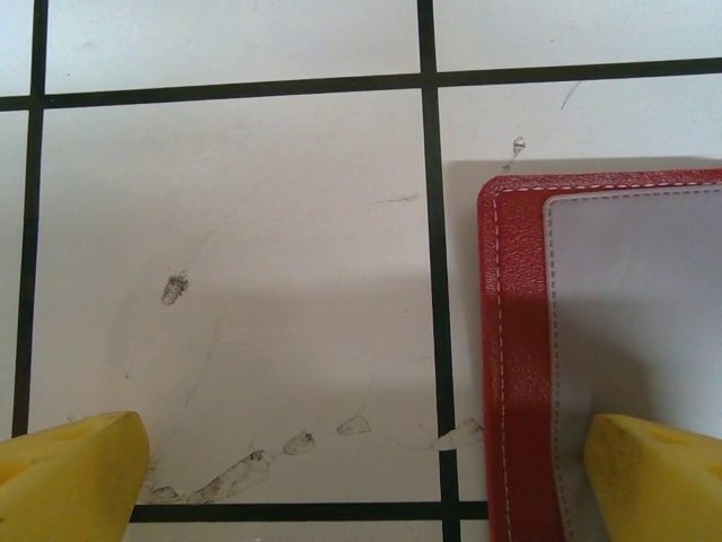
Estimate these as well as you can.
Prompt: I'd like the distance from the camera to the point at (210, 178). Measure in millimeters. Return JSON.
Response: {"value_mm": 109}

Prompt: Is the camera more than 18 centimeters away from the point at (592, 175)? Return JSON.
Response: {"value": false}

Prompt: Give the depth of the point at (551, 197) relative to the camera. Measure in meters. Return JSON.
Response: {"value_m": 0.094}

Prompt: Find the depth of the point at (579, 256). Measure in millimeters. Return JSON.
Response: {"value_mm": 94}

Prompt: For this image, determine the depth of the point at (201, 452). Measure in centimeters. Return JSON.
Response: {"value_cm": 10.2}

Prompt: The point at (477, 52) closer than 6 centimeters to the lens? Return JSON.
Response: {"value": false}

